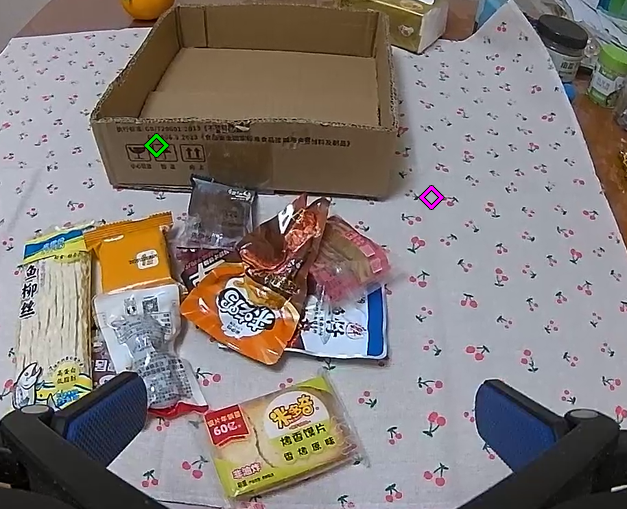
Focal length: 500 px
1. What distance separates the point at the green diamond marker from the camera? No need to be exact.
It's about 403 mm away.
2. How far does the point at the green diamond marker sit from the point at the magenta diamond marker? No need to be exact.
Estimated: 244 mm.
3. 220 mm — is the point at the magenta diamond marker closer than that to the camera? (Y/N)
N.
